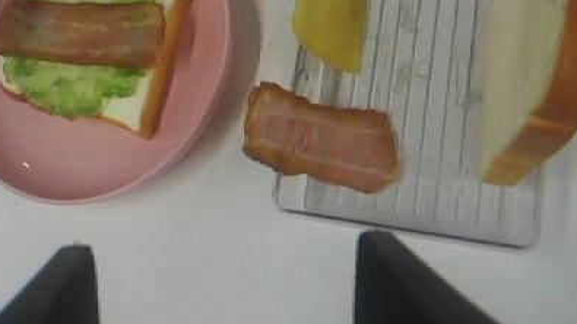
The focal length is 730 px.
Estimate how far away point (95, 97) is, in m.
0.47
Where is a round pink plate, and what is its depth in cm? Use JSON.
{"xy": [56, 159], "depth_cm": 49.5}
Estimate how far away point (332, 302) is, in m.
0.42
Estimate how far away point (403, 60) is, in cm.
44.6
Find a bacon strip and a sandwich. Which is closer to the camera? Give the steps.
Bacon strip: pixel (338, 145), depth ≈ 41.3 cm
Sandwich: pixel (85, 40), depth ≈ 48.7 cm
Depths: 41.3 < 48.7
Closer: bacon strip
